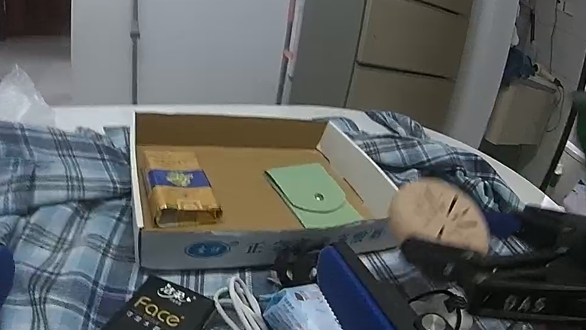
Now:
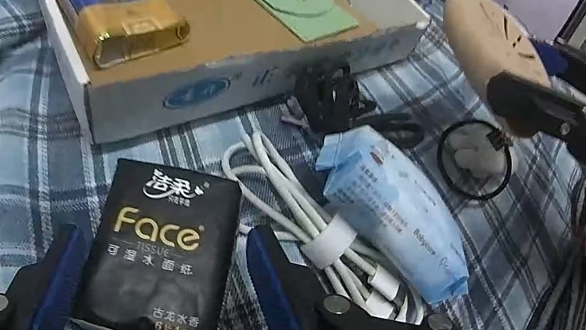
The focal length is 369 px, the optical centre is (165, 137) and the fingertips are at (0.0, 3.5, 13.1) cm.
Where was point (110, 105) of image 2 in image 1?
[152, 244]
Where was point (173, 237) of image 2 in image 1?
[165, 317]
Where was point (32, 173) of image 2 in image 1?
[98, 273]
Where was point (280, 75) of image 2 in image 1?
[268, 248]
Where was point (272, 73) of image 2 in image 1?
[261, 246]
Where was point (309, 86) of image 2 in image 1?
[284, 256]
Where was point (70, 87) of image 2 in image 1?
[135, 231]
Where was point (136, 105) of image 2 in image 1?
[169, 248]
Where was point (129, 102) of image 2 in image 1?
[164, 245]
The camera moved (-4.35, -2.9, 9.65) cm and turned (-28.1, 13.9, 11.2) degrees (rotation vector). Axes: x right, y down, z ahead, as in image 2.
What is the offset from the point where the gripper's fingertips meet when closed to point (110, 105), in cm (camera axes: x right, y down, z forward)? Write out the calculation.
Match in image 1: (152, 244)
Lens distortion: small
Corrected for the turn = (152, 244) rotated by (28.1, -13.9, -11.2) degrees = (63, 69)
Shift in x = 63 − 110 = -47 px
Pixels from centre = 63 − 165 = -102 px
Depth = (focal length × move right − pixels from centre × move ahead) ÷ shift = (369 × (-4.35) − (-102) × 9.65) ÷ (-47) = (-1605.15 − (-984.3)) ÷ (-47) = -620.85 ÷ (-47) = 13.2 cm
Right of the camera = (x − centre x) × depth ÷ focal length = (110 − 165) × 13.2 ÷ 369 = -2.0 cm
Down from the camera = (y − centre y) × depth ÷ focal length = (105 − 137) × 13.2 ÷ 369 = -1.1 cm
Offset = (right, down, depth) − fingertips = (-2.0, -1.1, 13.2) − (0.0, 3.5, 13.1) = (-2.0, -4.6, 0.1) cm
Between the fingers? no
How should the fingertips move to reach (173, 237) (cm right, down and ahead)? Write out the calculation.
Match in image 1: (165, 317)
Lens distortion: too large to triangulate
Depth by eye ≈ 12.0 cm
Right of the camera = (x − centre x) × depth ÷ focal length = (173 − 165) × 12.0 ÷ 369 = 0.3 cm
Down from the camera = (y − centre y) × depth ÷ focal length = (237 − 137) × 12.0 ÷ 369 = 3.3 cm
Offset = (right, down, depth) − fingertips = (0.3, 3.3, 12.0) − (0.0, 3.5, 13.1) = (0.3, -0.2, -1.1) cm
Between the fingers? yes
